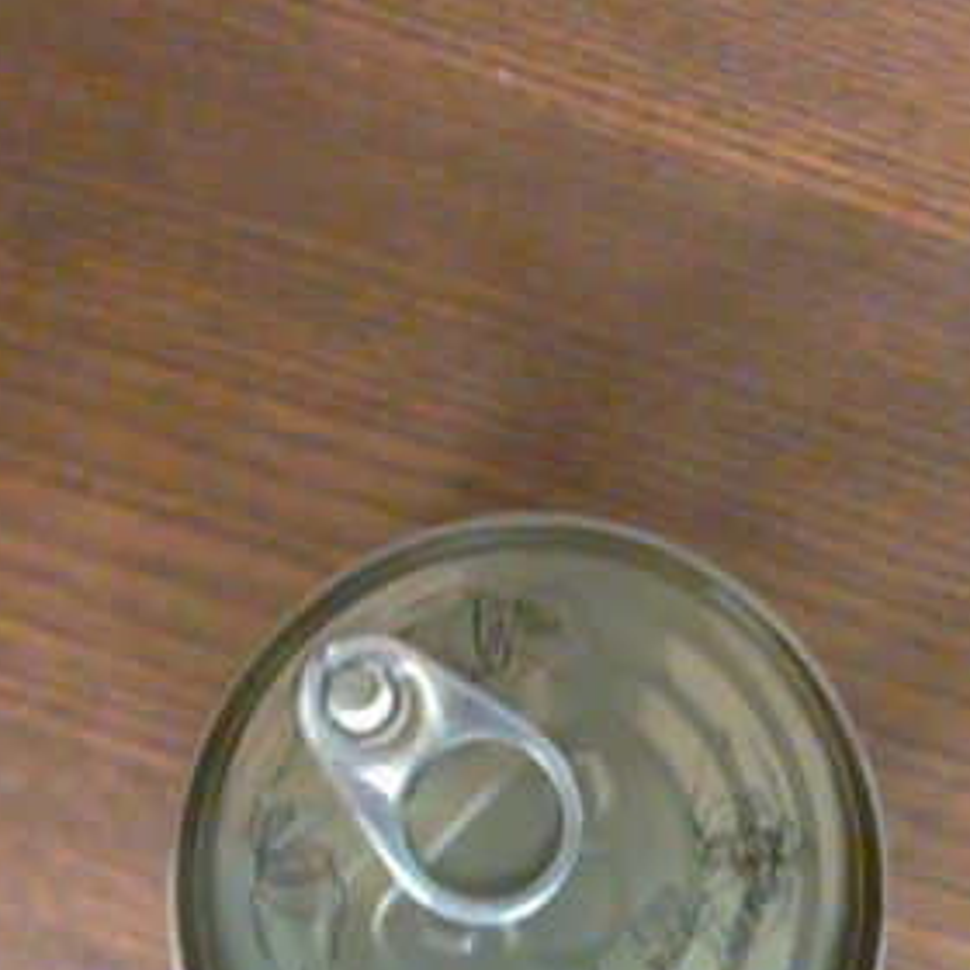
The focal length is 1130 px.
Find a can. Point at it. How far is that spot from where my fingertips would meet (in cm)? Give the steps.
Where the fingertips would meet: pixel (545, 874), depth ≈ 9.5 cm
Can: pixel (528, 867), depth ≈ 12.1 cm
Forward = object depth − fingertip depth = 12.1 − 9.5 = 2.6 cm
Right of the fingertips ≈ -0.2 cm
Down from the fingertips ≈ 0.8 cm
Straight-line distance = √(forward² + right² + down²) = √(2.6² + (-0.2)² + 0.8²) = 2.7 cm
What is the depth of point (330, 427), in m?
0.166
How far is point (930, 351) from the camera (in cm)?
16.8
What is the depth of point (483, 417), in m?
0.166
